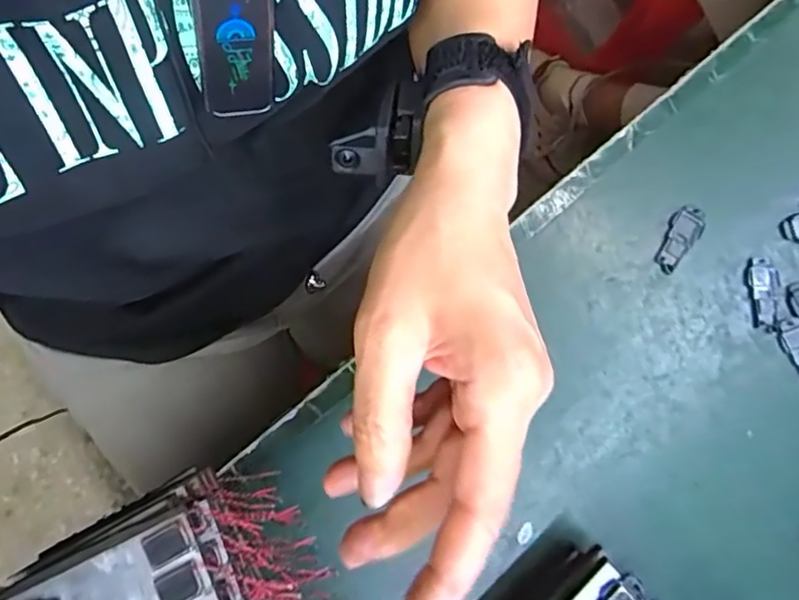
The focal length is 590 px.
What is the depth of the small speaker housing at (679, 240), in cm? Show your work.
Endpoints: (699, 209), (656, 264)
Actual size ≈ 3.9 cm
Apparent size = √((699 − 656)² + (264 − 209)²) = 70 px
Depth = focal length × actual size / apparent size = 590 × 3.9 / 70 = 32.9 cm
